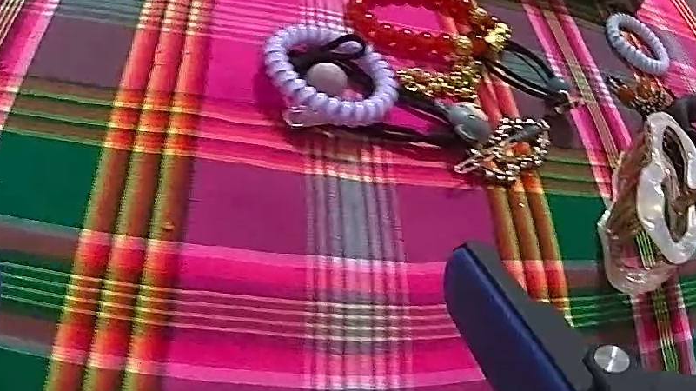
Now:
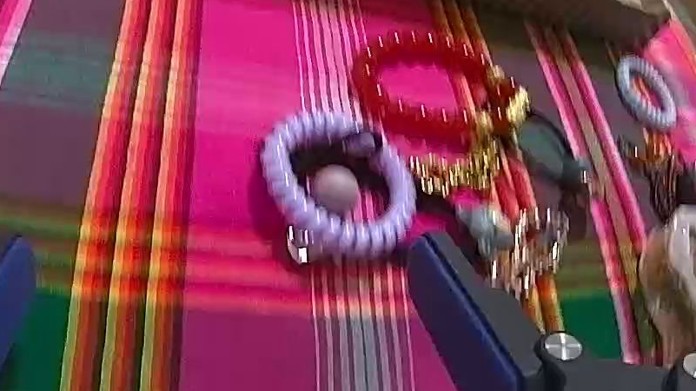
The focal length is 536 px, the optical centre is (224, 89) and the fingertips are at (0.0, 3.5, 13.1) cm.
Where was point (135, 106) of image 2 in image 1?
[163, 21]
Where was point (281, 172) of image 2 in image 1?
[279, 60]
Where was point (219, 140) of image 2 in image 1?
[231, 44]
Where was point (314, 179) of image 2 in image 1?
[307, 70]
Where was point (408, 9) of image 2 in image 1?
out of view
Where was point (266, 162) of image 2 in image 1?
[268, 52]
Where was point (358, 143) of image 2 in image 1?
[346, 46]
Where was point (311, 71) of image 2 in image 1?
[311, 3]
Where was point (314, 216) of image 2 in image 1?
[304, 90]
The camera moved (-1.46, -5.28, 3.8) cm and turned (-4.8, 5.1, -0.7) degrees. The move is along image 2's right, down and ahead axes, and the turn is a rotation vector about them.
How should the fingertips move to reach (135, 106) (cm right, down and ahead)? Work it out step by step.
Same point in image 1: (163, 21)
Lens distortion: small
Corrected for the turn = (163, 21) rotated by (4.8, -5.1, 0.7) degrees = (114, -28)
Parallax in y = -28 − 106 = -134 px
Pixels from centre = -28 − 89 = -117 px
Depth = (focal length × move down − pixels from centre × move ahead) ÷ parallax = (536 × (-5.28) − (-117) × 3.8) ÷ (-134) = (-2830.08 − (-444.6)) ÷ (-134) = -2385.48 ÷ (-134) = 17.8 cm
Right of the camera = (x − centre x) × depth ÷ focal length = (135 − 224) × 17.8 ÷ 536 = -3.0 cm
Down from the camera = (y − centre y) × depth ÷ focal length = (106 − 89) × 17.8 ÷ 536 = 0.6 cm
From the fingertips = (right, down, depth) − fingertips = (-3.0, 0.6, 17.8) − (0.0, 3.5, 13.1) = (-3.0, -2.9, 4.7) cm
If I closed now, would that point be between the fingertips? no
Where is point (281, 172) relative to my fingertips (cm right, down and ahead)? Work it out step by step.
Same point in image 1: (279, 60)
Lens distortion: small
Corrected for the turn = (279, 60) rotated by (4.8, -5.1, 0.7) degrees = (232, 15)
Parallax in y = 15 − 172 = -157 px
Pixels from centre = 15 − 89 = -74 px
Depth = (focal length × move down − pixels from centre × move ahead) ÷ parallax = (536 × (-5.28) − (-74) × 3.8) ÷ (-157) = (-2830.08 − (-281.2)) ÷ (-157) = -2548.88 ÷ (-157) = 16.2 cm
Right of the camera = (x − centre x) × depth ÷ focal length = (281 − 224) × 16.2 ÷ 536 = 1.7 cm
Down from the camera = (y − centre y) × depth ÷ focal length = (172 − 89) × 16.2 ÷ 536 = 2.5 cm
From the fingertips = (right, down, depth) − fingertips = (1.7, 2.5, 16.2) − (0.0, 3.5, 13.1) = (1.7, -1.0, 3.1) cm
If I closed now, would that point be between the fingertips? no
